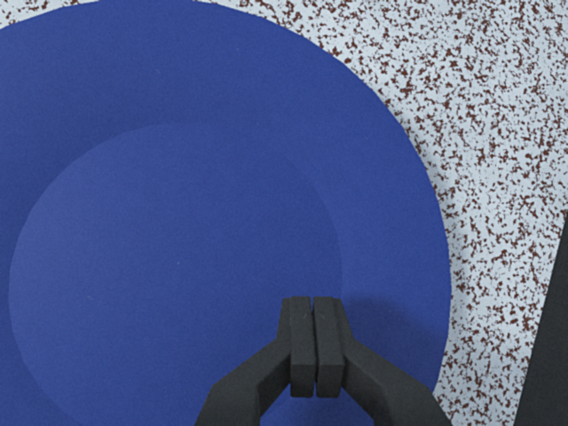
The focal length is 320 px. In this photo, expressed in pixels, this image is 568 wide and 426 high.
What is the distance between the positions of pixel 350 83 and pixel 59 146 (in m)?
0.129

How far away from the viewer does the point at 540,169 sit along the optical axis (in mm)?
190

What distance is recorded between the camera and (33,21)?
0.403 feet

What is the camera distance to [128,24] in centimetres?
13.2

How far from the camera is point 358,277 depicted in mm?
151

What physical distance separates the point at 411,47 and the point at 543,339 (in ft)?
0.591

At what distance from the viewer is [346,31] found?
17.0 centimetres

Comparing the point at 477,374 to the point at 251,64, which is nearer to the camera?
the point at 251,64

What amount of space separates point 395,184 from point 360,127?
0.105ft

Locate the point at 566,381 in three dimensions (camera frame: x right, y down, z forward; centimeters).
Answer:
(15.9, 9.5, 17.9)

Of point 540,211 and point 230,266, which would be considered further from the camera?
point 540,211

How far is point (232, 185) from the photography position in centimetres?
14.4

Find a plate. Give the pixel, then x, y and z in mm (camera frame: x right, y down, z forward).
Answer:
(197, 213), at (-38, 0, 140)

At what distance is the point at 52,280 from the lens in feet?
0.411

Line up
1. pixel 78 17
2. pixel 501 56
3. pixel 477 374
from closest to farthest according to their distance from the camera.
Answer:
1. pixel 78 17
2. pixel 477 374
3. pixel 501 56

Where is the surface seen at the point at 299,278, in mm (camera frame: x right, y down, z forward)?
(7, 30, 147)

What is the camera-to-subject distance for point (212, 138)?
0.475ft

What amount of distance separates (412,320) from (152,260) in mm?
120
